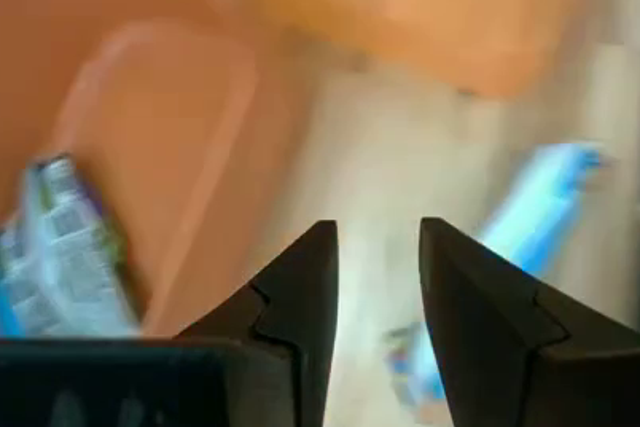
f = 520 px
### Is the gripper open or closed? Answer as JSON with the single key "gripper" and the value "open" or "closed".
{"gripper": "open"}

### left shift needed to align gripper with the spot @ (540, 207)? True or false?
false

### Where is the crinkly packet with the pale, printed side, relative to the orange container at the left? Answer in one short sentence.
The packet is in the orange container.

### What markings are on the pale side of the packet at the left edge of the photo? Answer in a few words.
Blurry blocks of print

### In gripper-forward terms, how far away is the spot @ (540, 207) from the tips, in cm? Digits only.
8.2

